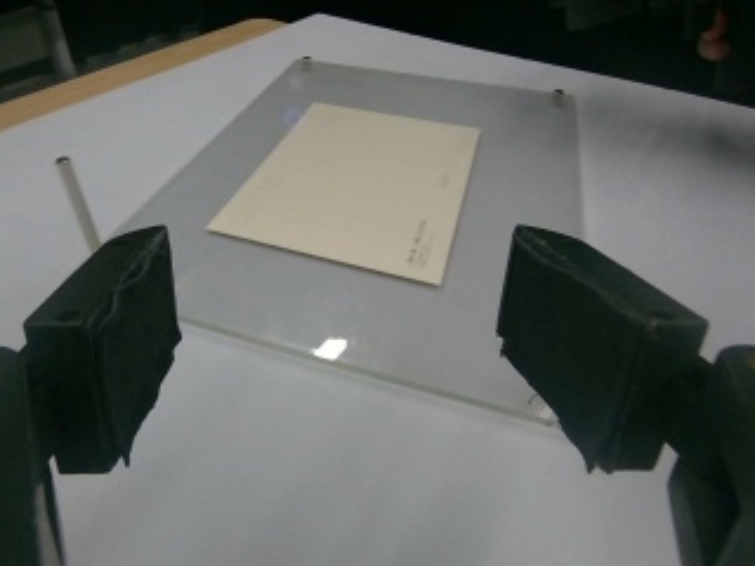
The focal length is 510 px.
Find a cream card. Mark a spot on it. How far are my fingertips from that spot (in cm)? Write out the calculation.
Where the fingertips would meet: at (329, 261), depth ≈ 10.8 cm
Cream card: at (352, 187), depth ≈ 32.8 cm
Ahead = object depth − fingertip depth = 32.8 − 10.8 = 22.0 cm
Right of the fingertips ≈ 2.4 cm
Down from the fingertips ≈ -5.7 cm
Straight-line distance = √(ahead² + right² + down²) = √(22.0² + 2.4² + (-5.7)²) = 22.9 cm
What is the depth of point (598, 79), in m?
0.476
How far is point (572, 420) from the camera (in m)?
0.086
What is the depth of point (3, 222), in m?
0.299
